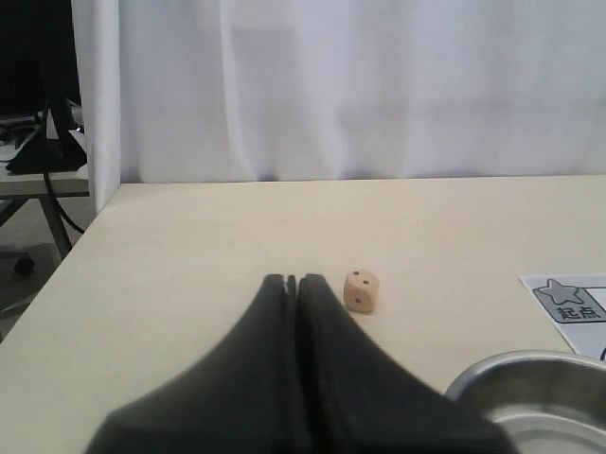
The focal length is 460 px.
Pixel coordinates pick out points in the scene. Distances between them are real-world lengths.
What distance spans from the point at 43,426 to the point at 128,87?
1.414ft

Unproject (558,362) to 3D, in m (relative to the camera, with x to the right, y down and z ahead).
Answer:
(0.178, 0.109, 0.326)

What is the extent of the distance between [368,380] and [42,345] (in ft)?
1.38

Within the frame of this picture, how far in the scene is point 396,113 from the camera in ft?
2.13

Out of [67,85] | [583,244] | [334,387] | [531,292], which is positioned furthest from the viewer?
[67,85]

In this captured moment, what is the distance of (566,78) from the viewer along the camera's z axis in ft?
2.08

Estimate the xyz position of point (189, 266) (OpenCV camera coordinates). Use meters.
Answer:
(-0.121, 0.066, 0.506)

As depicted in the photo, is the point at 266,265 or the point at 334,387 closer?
the point at 334,387

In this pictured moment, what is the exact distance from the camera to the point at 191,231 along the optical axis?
1.876 feet

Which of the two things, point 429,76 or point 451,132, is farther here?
point 451,132

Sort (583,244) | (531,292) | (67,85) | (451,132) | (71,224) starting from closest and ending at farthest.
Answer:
(531,292), (583,244), (451,132), (67,85), (71,224)

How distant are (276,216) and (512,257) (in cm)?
28.0

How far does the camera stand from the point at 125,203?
638 mm

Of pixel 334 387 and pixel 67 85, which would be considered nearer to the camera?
pixel 334 387

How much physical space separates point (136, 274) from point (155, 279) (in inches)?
0.96

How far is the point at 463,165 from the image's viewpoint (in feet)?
2.27

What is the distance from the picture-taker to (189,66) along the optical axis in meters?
0.61

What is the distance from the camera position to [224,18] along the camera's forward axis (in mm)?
582

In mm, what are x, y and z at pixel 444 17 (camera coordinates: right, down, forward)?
(181, -238, 593)

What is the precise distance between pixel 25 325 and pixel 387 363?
1.470 feet

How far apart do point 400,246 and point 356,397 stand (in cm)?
48.5

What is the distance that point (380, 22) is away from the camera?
593 millimetres

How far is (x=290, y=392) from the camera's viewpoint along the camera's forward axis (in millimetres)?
67
